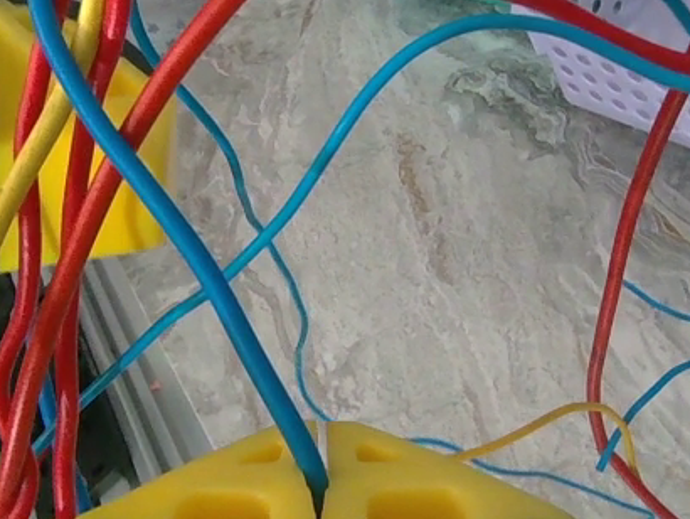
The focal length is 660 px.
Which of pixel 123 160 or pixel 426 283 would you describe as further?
pixel 426 283

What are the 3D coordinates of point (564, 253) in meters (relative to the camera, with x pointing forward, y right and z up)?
(0.349, 0.115, 0.004)

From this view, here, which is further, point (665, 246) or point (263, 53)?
point (263, 53)

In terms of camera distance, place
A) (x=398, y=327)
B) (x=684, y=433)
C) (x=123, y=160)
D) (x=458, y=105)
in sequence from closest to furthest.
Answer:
1. (x=123, y=160)
2. (x=684, y=433)
3. (x=398, y=327)
4. (x=458, y=105)

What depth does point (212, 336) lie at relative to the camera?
436mm

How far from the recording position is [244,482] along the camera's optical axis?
75mm

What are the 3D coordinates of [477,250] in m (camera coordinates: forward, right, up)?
(0.375, 0.074, 0.006)

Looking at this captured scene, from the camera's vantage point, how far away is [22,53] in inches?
4.69

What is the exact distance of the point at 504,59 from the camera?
0.44m

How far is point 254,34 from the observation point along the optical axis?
0.60 m

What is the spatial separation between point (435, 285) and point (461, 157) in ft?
0.29

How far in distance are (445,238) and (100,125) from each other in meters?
0.33

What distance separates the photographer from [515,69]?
42.7 cm

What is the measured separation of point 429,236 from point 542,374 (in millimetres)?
107

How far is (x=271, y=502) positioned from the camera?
7.2 centimetres

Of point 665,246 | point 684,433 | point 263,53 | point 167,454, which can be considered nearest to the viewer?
point 684,433

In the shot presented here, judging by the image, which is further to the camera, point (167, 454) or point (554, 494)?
point (167, 454)

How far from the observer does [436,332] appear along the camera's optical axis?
36.2 cm

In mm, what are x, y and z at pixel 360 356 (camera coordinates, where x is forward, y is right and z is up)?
(377, 9, -54)

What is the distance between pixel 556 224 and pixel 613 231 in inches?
1.16

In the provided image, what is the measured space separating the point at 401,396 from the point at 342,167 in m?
0.17

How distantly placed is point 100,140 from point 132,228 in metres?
0.04

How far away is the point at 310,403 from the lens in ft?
1.23
